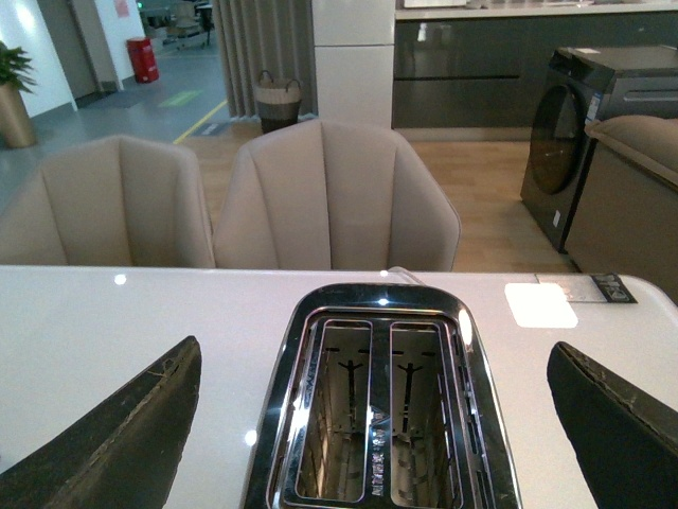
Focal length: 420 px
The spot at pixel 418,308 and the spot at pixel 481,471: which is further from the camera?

spot at pixel 418,308

